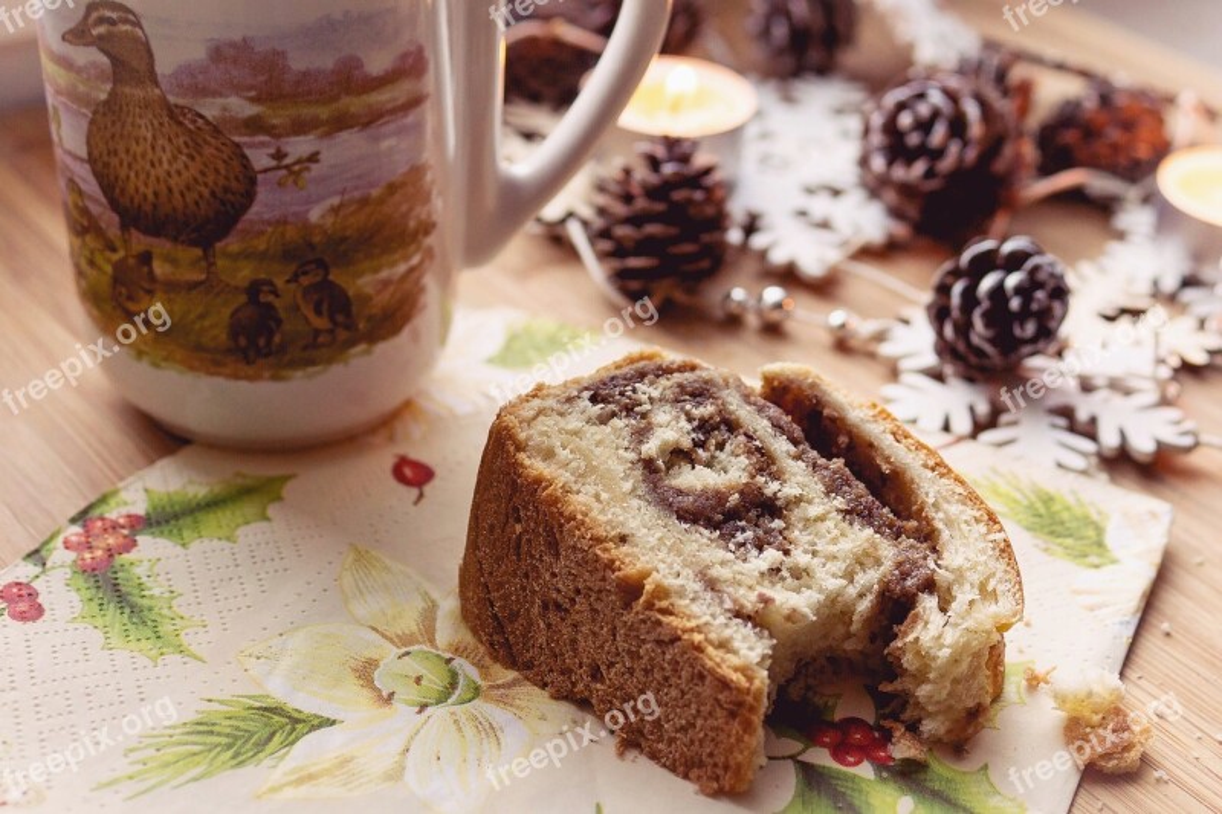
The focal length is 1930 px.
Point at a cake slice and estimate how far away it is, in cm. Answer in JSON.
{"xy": [730, 559], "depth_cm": 36.6}
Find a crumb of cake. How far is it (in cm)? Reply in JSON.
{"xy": [1103, 724], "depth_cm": 37.2}
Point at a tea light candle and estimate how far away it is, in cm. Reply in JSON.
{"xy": [691, 109], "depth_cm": 53.9}
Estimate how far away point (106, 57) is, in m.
0.368
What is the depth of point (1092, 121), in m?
0.555
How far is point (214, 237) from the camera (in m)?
0.384
